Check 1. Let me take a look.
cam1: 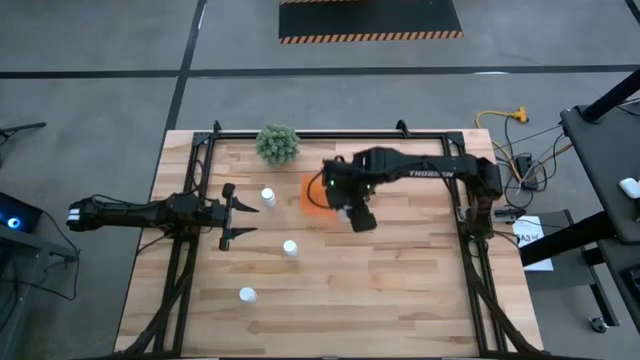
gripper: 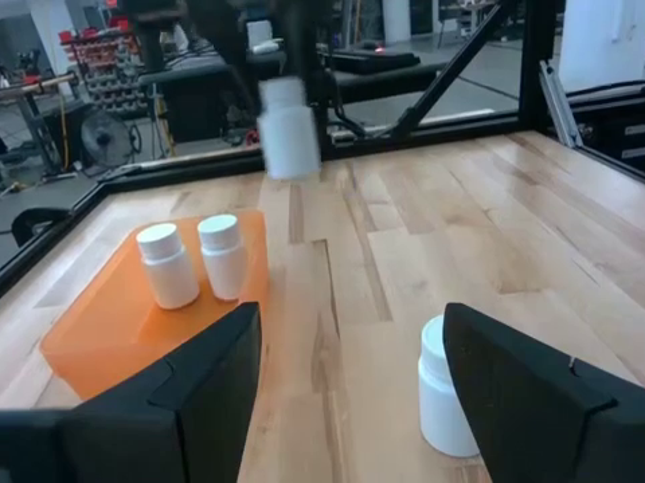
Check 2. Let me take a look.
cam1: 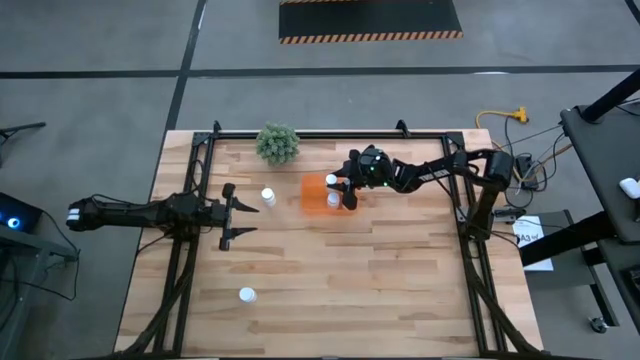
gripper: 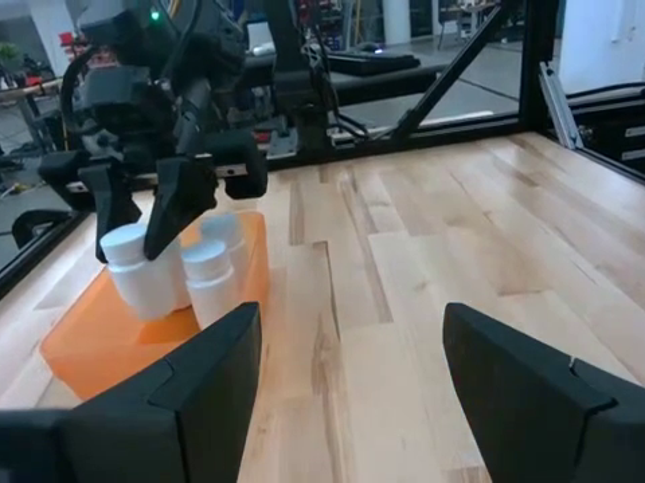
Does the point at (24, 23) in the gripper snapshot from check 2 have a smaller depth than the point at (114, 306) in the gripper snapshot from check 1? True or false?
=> False.
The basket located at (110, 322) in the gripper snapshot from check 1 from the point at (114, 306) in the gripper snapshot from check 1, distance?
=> Approximately 13 millimeters.
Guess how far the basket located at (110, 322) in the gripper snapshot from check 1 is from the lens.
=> Approximately 333 millimeters.
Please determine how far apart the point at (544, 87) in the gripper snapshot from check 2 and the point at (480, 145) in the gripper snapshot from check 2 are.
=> Approximately 147 millimeters.
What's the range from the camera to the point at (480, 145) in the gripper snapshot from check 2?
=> Approximately 627 millimeters.
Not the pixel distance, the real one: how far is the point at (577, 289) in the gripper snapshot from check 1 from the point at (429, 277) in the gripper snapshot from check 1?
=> Approximately 110 millimeters.
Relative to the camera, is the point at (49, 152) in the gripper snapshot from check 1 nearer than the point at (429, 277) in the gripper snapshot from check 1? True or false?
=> False.
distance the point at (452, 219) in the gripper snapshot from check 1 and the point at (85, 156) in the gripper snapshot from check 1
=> Approximately 3188 millimeters.
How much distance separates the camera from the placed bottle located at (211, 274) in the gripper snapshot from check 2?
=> Approximately 330 millimeters.
